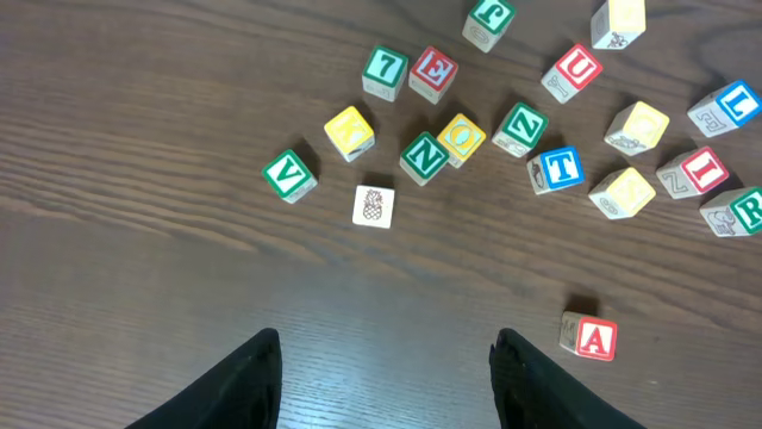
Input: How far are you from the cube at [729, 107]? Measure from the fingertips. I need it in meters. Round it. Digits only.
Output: 0.38
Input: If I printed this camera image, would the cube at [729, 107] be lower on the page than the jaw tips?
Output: no
